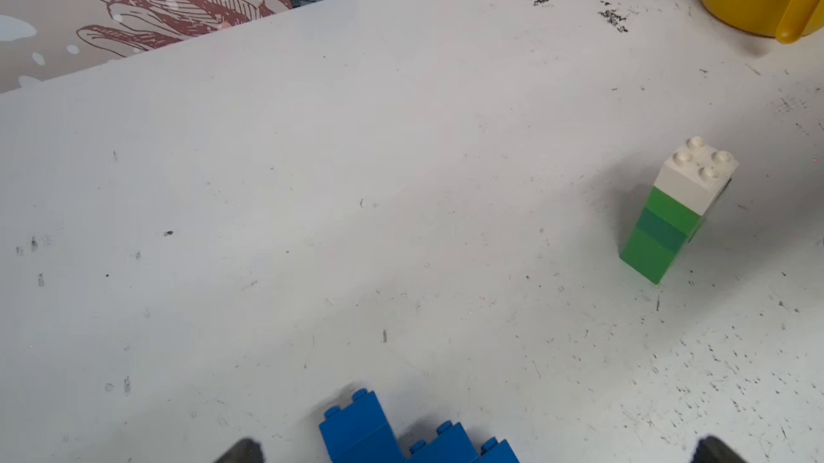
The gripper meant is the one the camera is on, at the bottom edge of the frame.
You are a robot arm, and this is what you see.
How far away from the fingertips is the white lego brick at <694, 176> (cm)?
=> Approximately 20.4 cm.
